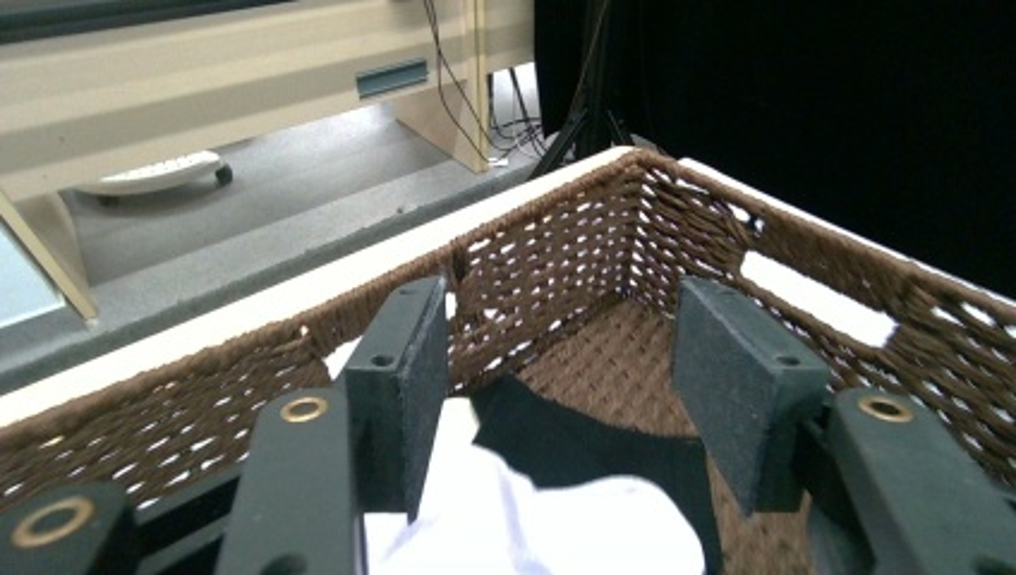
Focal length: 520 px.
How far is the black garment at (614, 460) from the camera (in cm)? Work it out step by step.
Real span ≈ 13.3 cm
Endpoints: (479, 393), (711, 509)
Span in the image = √((711 - 479)² + (509 - 393)²) = 259 px
Distance from the camera = focal length × real span / span in the image = 520 × 13.3 / 259 = 26.7 cm
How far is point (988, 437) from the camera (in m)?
0.242
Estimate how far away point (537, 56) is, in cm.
149.3
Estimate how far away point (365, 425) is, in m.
0.072
